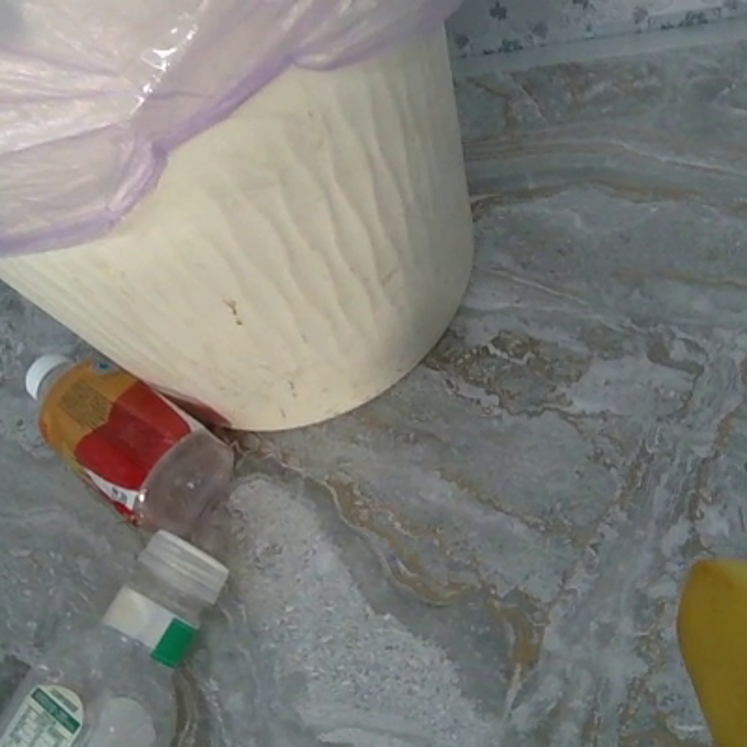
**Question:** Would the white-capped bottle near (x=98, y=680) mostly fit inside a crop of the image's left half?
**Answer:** Yes.

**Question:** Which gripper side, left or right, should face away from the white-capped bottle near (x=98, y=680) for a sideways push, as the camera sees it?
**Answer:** Right.

